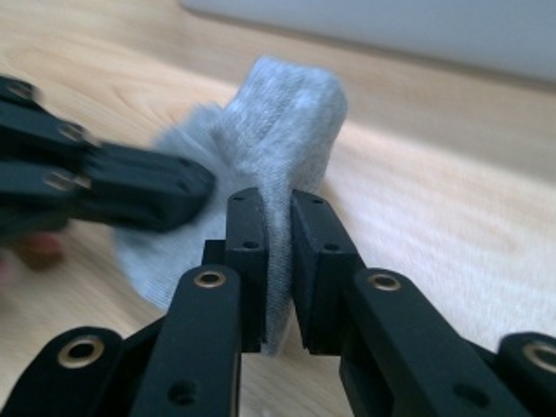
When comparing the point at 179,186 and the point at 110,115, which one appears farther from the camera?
the point at 110,115

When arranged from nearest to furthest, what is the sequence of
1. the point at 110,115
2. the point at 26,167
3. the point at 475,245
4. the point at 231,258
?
the point at 231,258 < the point at 26,167 < the point at 475,245 < the point at 110,115

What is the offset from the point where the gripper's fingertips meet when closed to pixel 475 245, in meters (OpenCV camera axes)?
(0.064, 0.005, 0.013)

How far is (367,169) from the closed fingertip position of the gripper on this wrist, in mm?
55

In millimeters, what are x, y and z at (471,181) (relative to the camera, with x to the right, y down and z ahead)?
(67, -9, 139)

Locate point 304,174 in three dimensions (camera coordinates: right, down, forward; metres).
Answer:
(0.007, -0.009, 0.099)

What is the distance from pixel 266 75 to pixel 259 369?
0.278 feet

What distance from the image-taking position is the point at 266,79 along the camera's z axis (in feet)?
0.31

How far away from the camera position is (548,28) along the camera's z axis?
0.14 metres

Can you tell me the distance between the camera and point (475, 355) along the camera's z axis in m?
0.05

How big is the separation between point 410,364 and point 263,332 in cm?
3.5

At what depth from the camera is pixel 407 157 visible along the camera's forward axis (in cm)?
14.8

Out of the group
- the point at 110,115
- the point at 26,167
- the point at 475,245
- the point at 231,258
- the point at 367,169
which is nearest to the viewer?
the point at 231,258

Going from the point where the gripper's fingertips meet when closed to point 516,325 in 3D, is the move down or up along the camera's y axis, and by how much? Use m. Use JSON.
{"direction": "down", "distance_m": 0.026}

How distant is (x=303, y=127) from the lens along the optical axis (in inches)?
3.64

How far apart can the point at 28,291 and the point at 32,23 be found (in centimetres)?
23.4

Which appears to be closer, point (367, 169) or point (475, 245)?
point (475, 245)

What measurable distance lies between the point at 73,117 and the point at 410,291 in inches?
7.88

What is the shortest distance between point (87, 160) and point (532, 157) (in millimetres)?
150

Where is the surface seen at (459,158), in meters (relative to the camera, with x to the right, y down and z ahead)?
(0.066, -0.018, 0.144)

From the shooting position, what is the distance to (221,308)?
2.35 inches

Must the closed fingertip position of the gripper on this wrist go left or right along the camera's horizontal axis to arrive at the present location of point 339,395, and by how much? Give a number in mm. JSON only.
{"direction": "right", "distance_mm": 19}

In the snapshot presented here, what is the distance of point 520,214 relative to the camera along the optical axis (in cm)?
12.9

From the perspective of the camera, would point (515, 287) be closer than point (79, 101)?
Yes

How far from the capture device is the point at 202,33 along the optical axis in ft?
0.72

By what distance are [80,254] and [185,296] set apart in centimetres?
10.9

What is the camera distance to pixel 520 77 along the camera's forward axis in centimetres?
15.5
